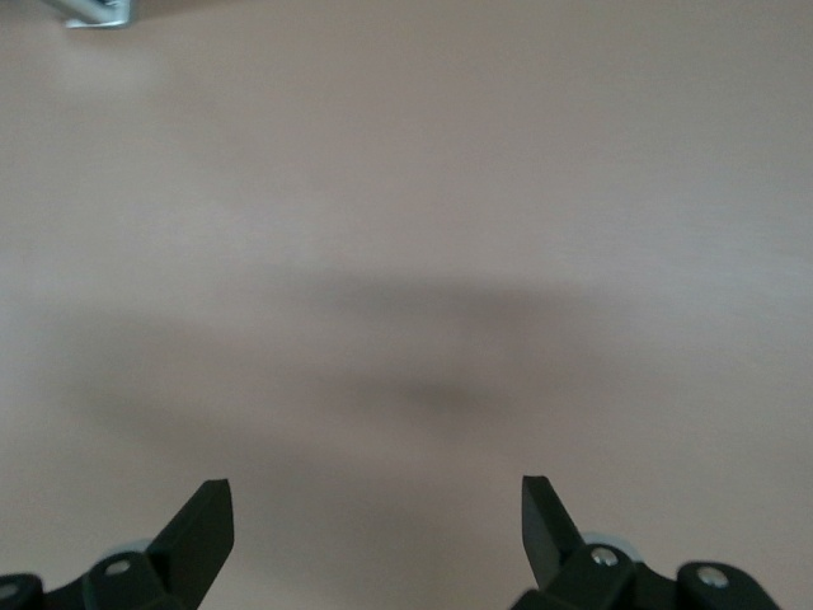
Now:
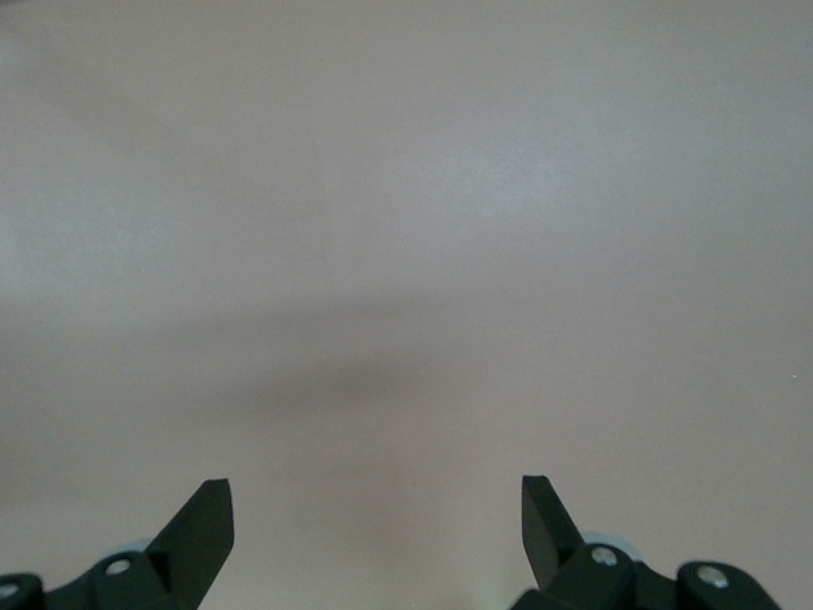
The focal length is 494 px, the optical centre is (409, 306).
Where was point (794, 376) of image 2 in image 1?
out of view
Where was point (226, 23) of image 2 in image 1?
[380, 63]
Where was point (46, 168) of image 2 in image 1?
[139, 207]
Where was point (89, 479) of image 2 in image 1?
hidden
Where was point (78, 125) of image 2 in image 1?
[181, 163]
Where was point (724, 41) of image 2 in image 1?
out of view
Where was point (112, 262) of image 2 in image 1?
[176, 335]
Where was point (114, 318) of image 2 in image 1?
[163, 402]
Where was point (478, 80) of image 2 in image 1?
[760, 210]
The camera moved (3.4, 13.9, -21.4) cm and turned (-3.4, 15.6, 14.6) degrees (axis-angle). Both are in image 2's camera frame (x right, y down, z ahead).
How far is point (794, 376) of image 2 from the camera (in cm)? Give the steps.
Match in image 1: out of view, so can't triangulate
Depth ≈ 62.3 cm
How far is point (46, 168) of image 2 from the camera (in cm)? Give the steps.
Match in image 1: (139, 207)
Lens distortion: small
Corrected for the turn = (139, 207) rotated by (3.4, -15.6, -14.6) degrees = (-103, 259)
Disparity in x = -103 - 46 = -149 px
Pixels from centre = -103 - 409 = -512 px
Depth = (focal length · move right - pixels from centre · move ahead) / disparity = (494 · 3.4 - (-512) · (-21.4)) / (-149) = (1679.6 - 10956.8) / (-149) = -9277.2 / (-149) = 62.3 cm
